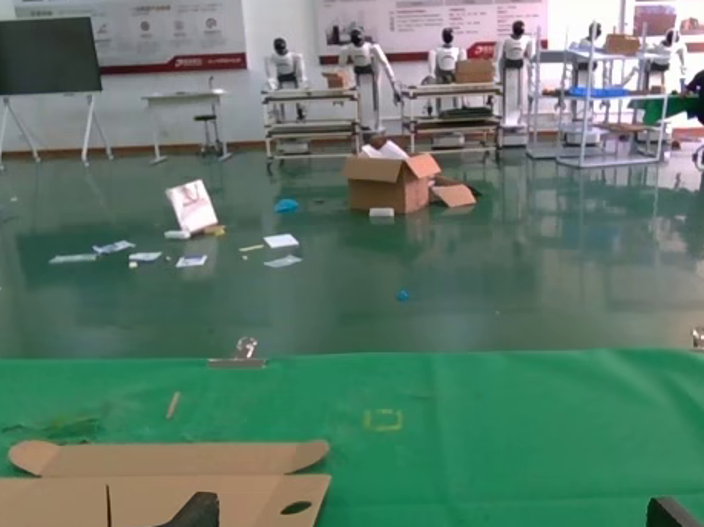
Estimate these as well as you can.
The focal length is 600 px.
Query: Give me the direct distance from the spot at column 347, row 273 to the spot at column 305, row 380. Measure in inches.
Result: Around 113.9 inches
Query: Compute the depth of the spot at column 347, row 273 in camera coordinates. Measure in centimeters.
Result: Around 361.3 centimeters
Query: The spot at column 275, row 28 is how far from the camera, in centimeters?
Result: Around 664.9 centimeters
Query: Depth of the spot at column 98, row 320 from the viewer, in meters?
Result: Around 3.112 meters
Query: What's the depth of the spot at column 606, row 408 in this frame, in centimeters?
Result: Around 61.8 centimeters
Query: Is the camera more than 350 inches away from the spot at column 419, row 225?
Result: No
